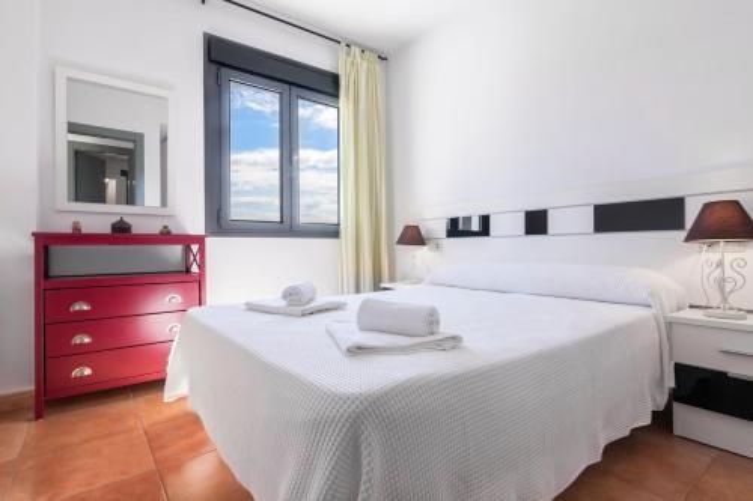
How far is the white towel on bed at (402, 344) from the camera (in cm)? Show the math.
Endpoints: (331, 338), (462, 338)
Physical span ≈ 37.2 cm
Apparent span = 462 − 331 = 131 px
Focal length ≈ 380 px
Depth = focal length × physical span / apparent span = 380 × 37.2 / 131 = 107.9 cm
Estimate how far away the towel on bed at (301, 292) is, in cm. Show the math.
Endpoints: (281, 296), (316, 292)
Physical span ≈ 16.4 cm
Apparent span = √((316 − 281)² + (296 − 292)²) = 35 px
Depth = focal length × physical span / apparent span = 380 × 16.4 / 35 = 178.1 cm
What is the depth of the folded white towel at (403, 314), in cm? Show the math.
Endpoints: (356, 313), (440, 323)
Physical span ≈ 25.9 cm
Apparent span = √((440 − 356)² + (323 − 313)²) = 85 px
Depth = focal length × physical span / apparent span = 380 × 25.9 / 85 = 115.8 cm
